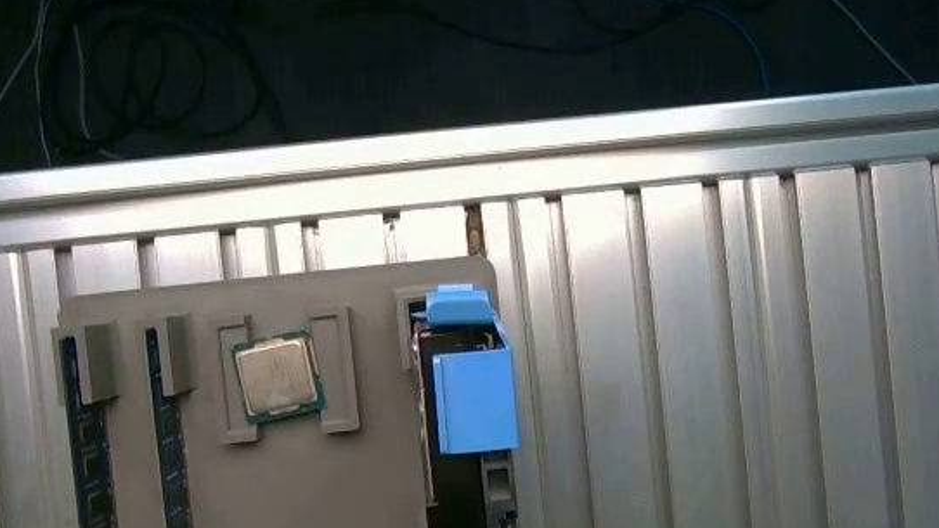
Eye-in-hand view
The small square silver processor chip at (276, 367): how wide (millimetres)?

34

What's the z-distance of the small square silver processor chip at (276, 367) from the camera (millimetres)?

313

